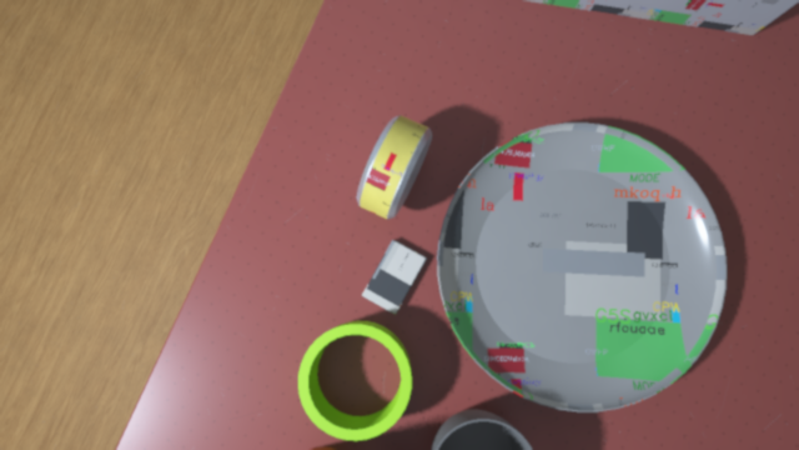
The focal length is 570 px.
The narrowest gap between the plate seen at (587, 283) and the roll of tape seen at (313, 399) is 5 cm.
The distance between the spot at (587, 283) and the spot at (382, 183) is 21 cm.
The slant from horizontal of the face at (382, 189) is 38°.
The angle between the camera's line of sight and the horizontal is 84°.
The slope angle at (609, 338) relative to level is 0°.
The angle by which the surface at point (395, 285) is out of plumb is 90°.
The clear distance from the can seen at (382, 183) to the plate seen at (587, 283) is 4 cm.
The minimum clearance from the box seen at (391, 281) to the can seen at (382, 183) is 2 cm.
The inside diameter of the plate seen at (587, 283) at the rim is 25 cm.
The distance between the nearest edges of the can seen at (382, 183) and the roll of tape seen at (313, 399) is 9 cm.
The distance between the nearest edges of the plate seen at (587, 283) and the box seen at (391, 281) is 2 cm.
